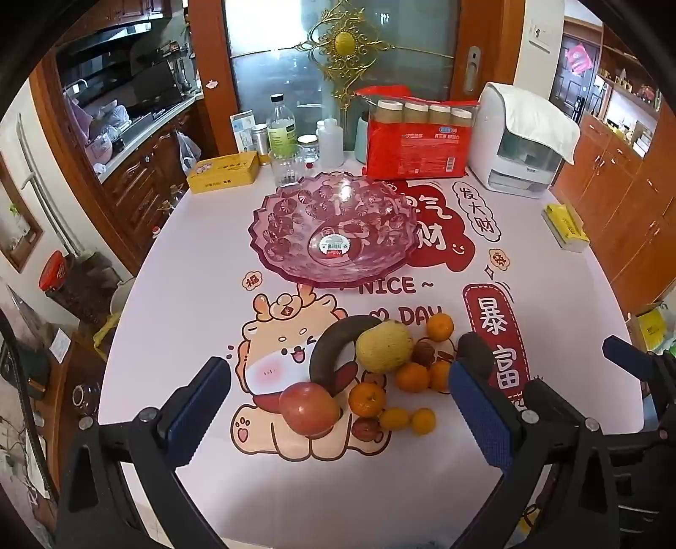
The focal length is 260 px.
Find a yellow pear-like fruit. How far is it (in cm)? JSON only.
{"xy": [383, 347], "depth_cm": 29.0}
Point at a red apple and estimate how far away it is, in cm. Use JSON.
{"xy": [308, 409], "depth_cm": 25.2}
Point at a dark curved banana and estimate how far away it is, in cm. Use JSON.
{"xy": [348, 328], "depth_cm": 34.4}
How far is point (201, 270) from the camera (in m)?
0.439
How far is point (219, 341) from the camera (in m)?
0.359
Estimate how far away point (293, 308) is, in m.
0.392
